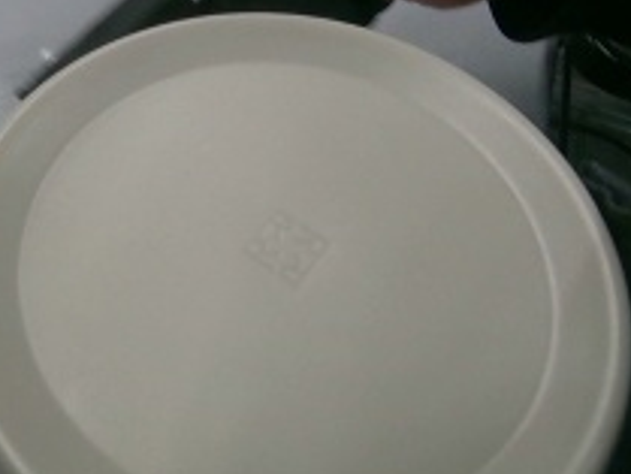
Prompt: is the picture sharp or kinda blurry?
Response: it's kinda blurry and grainy, with dim lighting.

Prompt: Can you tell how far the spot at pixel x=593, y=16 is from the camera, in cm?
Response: 24.4 cm.

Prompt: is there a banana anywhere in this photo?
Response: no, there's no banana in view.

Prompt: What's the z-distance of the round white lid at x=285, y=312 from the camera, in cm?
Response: 7.6 cm.

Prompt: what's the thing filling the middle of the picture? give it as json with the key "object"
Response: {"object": "round off-white plate or lid with a raised rim"}

